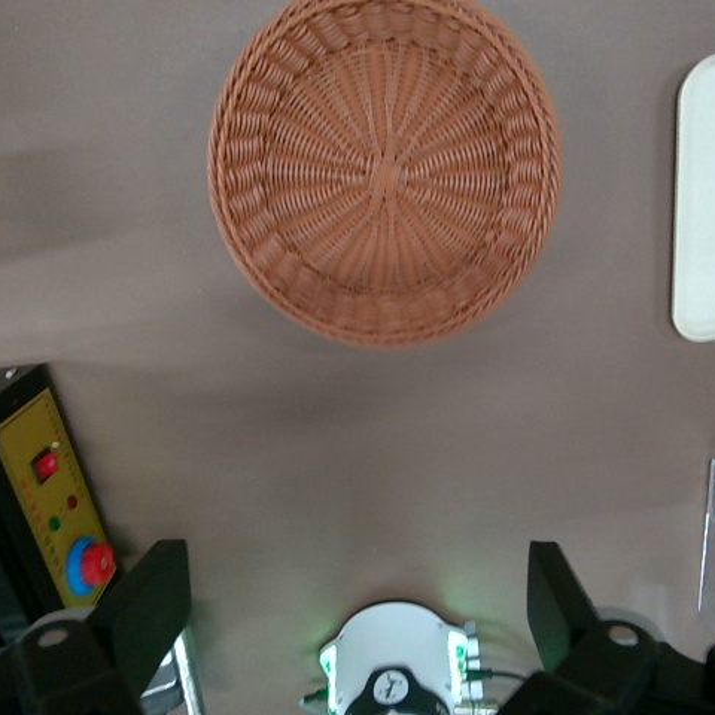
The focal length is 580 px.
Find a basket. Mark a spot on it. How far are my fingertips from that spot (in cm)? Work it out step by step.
Where the fingertips would meet: pixel (363, 550), depth ≈ 16.3 cm
Basket: pixel (388, 137), depth ≈ 50.5 cm
Ahead = object depth - fingertip depth = 50.5 - 16.3 = 34.2 cm
Right of the fingertips ≈ -0.4 cm
Down from the fingertips ≈ -25.2 cm
Straight-line distance = √(ahead² + right² + down²) = √(34.2² + (-0.4)² + (-25.2)²) = 42.5 cm
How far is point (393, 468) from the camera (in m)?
0.64
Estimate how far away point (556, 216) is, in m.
0.55
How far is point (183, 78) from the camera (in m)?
0.49
